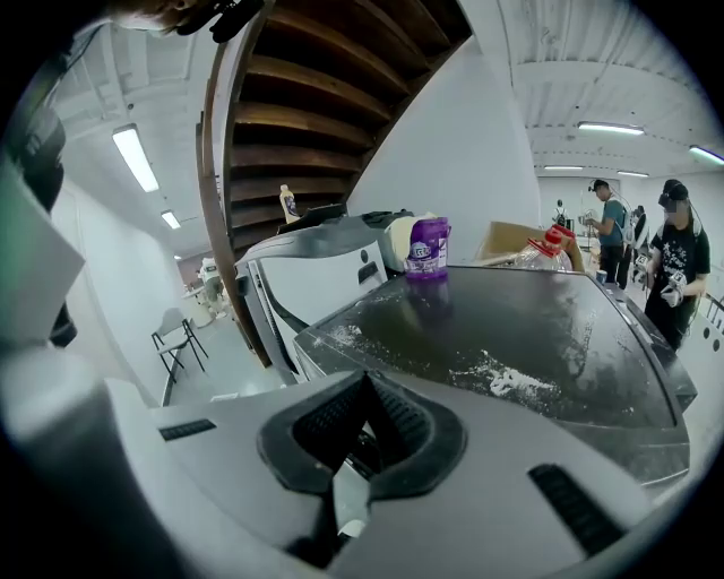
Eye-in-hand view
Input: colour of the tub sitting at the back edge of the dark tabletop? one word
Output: Purple
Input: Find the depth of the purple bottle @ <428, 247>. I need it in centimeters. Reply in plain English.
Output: The purple bottle @ <428, 247> sits about 44.5 centimeters away.
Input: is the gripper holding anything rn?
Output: I can't see anything clearly held in the gripper.
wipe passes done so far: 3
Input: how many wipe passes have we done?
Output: We've done 3 wipe passes so far.
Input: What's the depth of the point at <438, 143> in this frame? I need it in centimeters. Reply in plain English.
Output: It's about 104.0 centimeters away.
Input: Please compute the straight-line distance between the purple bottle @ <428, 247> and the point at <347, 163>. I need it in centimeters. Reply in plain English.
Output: roughly 143.6 centimeters
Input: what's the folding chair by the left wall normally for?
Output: It's normally used for sitting on.
